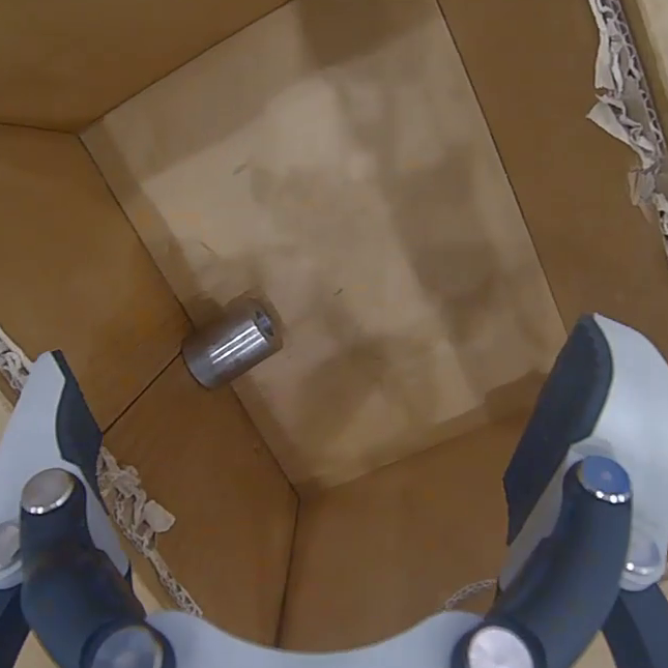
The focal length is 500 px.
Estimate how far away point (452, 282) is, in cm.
31.9
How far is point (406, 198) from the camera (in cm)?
30.4
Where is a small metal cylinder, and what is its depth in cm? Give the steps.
Pixel: (233, 352)
Endpoints: (189, 370), (276, 312)
Apparent size = √((276 − 189)² + (370 − 312)²) = 105 px
Real size ≈ 6.4 cm
Depth = focal length × real size ÷ apparent size = 500 × 6.4 ÷ 105 = 30.5 cm
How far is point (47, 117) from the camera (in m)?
0.257
